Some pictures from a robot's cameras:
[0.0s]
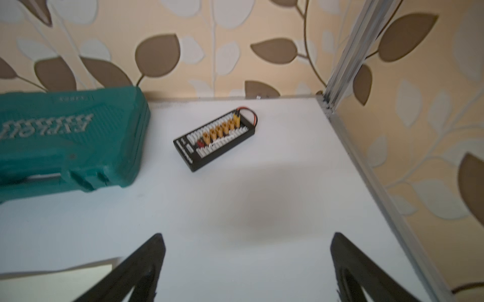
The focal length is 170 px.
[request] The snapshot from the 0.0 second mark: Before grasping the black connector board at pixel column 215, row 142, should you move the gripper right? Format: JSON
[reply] {"estimate": false}
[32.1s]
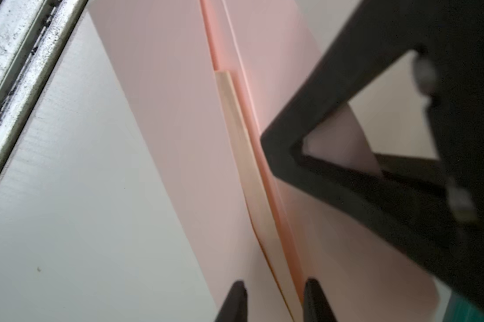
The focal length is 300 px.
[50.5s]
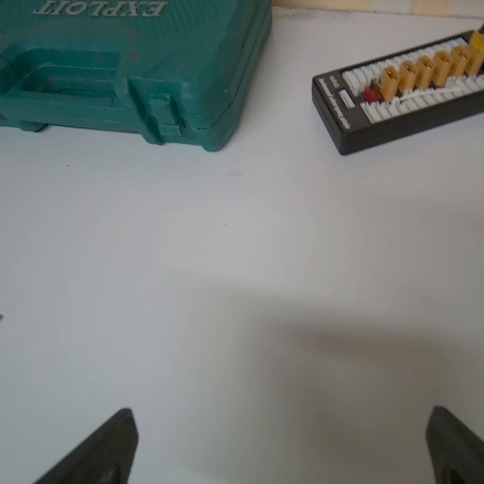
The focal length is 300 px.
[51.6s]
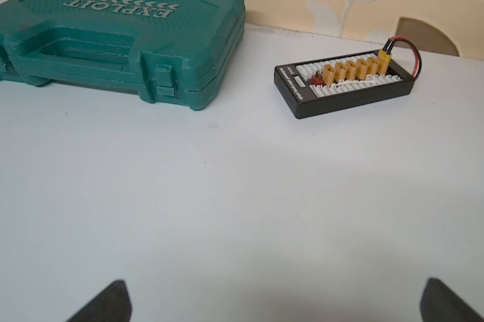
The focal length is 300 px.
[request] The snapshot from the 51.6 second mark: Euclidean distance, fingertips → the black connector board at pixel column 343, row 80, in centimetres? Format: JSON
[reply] {"estimate_cm": 25.3}
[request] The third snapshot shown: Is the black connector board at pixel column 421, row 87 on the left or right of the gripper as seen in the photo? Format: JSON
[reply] {"estimate": "right"}
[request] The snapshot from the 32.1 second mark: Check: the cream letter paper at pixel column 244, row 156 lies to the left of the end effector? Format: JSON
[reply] {"estimate": true}
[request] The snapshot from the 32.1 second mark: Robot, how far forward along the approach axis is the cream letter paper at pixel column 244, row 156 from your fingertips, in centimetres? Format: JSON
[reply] {"estimate_cm": 3.8}
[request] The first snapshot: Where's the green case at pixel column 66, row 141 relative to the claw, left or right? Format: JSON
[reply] {"estimate": "left"}
